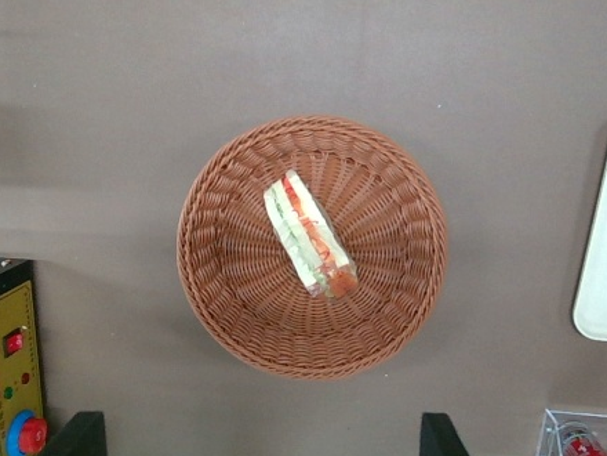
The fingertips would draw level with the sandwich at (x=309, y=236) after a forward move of 37 cm.
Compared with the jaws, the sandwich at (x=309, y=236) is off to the right.
